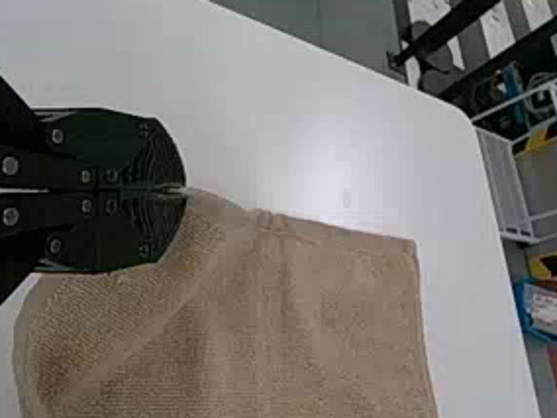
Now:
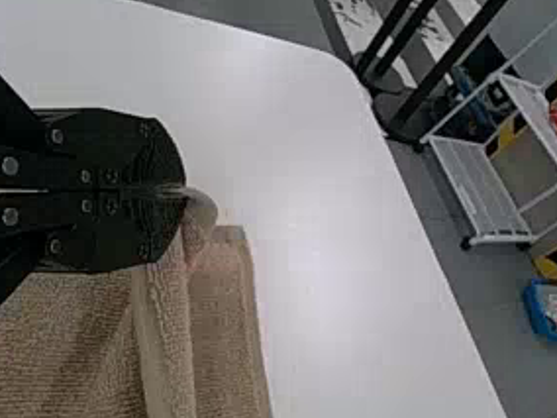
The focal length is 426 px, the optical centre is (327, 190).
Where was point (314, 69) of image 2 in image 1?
[449, 127]
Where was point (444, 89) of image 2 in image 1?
[490, 78]
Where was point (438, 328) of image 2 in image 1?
[511, 362]
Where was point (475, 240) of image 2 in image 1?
hidden
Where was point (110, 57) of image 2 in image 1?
[328, 117]
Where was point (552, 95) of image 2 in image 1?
out of view
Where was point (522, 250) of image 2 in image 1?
[521, 248]
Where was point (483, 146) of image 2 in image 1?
[511, 143]
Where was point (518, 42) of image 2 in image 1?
out of view
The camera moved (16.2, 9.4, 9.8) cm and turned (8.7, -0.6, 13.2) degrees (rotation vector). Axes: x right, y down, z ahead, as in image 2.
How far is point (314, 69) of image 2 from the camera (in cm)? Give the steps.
In image 1: (449, 127)
Lens distortion: small
Without the rotation = (449, 127) rotated by (-8.7, 0.6, -13.2) degrees = (442, 165)
Parallax in x = 442 - 314 = 128 px
Pixels from centre = 442 - 327 = 115 px
Depth = (focal length · move right - pixels from centre · move ahead) / parallax = (426 · 16.2 - 115 · 9.8) / 128 = (6901.2 - 1127) / 128 = 5774.2 / 128 = 45.1 cm
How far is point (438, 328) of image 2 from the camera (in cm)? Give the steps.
In image 1: (511, 362)
Lens distortion: small
Without the rotation = (511, 362) rotated by (-8.7, 0.6, -13.2) degrees = (574, 391)
Parallax in x = 574 - 438 = 136 px
Pixels from centre = 574 - 327 = 247 px
Depth = (focal length · move right - pixels from centre · move ahead) / parallax = (426 · 16.2 - 247 · 9.8) / 136 = (6901.2 - 2420.6) / 136 = 4480.6 / 136 = 32.9 cm
